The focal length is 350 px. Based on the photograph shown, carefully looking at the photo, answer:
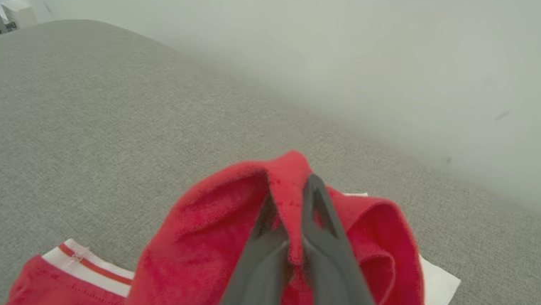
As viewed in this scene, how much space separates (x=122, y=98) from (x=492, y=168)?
385 millimetres

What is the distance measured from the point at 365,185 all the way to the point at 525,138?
0.776 feet

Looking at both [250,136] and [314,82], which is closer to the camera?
[250,136]

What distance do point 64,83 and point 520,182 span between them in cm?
45.1

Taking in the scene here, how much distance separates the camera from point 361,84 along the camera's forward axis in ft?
1.369

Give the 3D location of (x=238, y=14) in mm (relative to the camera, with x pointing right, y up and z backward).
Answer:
(-40, 181, -461)

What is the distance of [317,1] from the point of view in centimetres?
39.0

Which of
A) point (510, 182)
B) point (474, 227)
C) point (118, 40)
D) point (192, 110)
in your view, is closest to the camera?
point (474, 227)

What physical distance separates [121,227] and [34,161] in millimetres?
70

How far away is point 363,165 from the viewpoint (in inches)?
9.70

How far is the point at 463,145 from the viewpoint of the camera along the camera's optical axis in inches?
15.11

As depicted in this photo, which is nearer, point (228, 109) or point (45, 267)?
point (45, 267)

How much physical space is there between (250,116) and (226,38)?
0.271 m

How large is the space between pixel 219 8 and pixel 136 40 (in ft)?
0.618

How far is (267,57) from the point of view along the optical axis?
1.556 ft

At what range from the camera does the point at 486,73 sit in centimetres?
32.9

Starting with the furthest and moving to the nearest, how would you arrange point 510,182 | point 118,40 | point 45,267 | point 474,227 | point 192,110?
point 510,182, point 118,40, point 192,110, point 474,227, point 45,267

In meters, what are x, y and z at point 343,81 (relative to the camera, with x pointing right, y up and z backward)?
(0.092, 0.089, -0.428)

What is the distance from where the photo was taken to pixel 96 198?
0.195 meters

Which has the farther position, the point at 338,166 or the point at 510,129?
the point at 510,129

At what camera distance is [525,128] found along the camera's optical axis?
0.335 m

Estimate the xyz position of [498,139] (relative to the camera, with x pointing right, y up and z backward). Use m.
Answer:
(0.250, 0.014, -0.358)

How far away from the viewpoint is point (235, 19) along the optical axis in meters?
0.469
